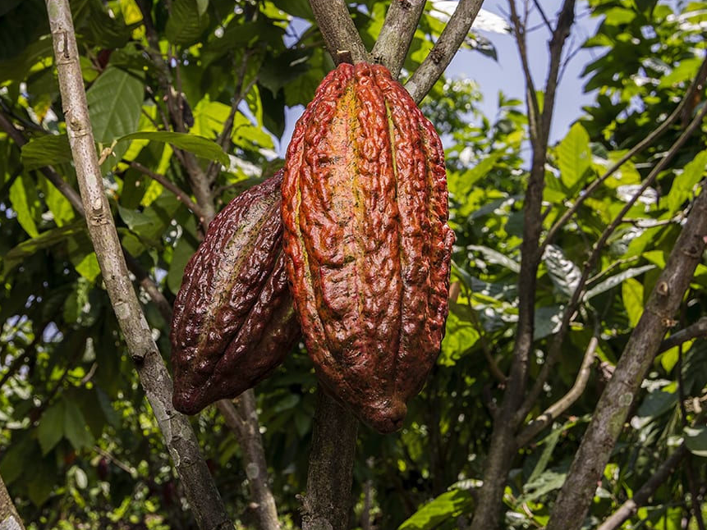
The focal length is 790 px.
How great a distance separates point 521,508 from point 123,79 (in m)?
1.15

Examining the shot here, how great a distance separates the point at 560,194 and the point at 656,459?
0.64m

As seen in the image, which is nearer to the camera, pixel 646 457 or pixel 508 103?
pixel 646 457

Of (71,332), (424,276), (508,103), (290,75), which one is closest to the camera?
(424,276)

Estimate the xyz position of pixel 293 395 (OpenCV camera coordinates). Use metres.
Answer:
(-0.18, 0.39, 2.33)

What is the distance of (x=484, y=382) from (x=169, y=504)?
2.75m

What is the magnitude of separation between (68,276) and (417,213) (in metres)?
2.07

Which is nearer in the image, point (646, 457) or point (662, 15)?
point (646, 457)

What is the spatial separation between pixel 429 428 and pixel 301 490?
60cm

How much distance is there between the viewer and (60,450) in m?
2.39

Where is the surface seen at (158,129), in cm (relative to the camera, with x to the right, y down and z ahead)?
(-41, -29, 168)

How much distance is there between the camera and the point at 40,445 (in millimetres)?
2275

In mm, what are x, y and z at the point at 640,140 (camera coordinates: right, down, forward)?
(945, -410, 2600)

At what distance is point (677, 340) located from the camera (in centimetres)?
117

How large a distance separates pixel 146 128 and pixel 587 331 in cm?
108

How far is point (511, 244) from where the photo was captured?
272 centimetres

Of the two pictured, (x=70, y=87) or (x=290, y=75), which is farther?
(x=290, y=75)

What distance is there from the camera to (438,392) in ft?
8.73

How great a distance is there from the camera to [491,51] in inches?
63.1

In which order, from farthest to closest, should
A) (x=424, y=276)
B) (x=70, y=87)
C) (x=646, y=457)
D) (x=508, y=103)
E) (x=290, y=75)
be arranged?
(x=508, y=103) → (x=646, y=457) → (x=290, y=75) → (x=70, y=87) → (x=424, y=276)

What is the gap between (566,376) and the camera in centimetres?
195

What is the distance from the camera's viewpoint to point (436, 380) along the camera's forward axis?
2.57 m

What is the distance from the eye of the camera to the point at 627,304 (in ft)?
5.63
